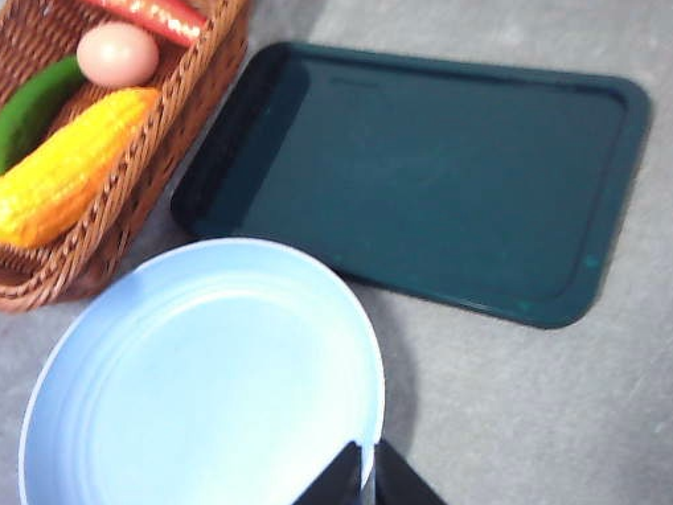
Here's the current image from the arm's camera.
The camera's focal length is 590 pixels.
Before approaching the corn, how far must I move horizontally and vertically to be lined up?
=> 0.187 metres to the left, 0.009 metres up
